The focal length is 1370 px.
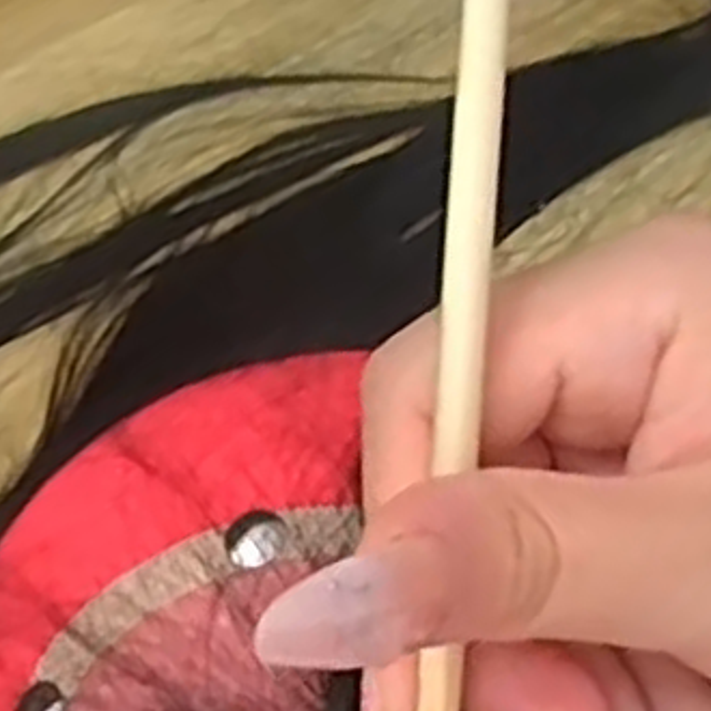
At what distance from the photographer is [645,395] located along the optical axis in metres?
0.180

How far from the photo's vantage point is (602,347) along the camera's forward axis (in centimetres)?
17.8

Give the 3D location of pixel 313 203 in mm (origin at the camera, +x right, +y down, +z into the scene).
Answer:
(-13, -46, 409)

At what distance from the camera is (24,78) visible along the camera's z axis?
0.450 m

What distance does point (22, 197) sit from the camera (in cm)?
42.1

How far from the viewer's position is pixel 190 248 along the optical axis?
403 millimetres

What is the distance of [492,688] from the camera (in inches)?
7.22

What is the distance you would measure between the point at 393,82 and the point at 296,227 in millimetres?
64

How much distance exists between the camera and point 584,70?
0.433m

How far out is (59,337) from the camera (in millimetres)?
388

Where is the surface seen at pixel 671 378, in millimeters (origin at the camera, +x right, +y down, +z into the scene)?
(41, 3, 179)

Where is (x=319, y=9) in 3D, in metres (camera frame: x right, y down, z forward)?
(-0.012, -0.116, 0.452)

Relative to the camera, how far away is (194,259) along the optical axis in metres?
0.402

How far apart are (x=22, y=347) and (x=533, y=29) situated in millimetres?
194

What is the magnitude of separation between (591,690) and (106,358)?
229mm
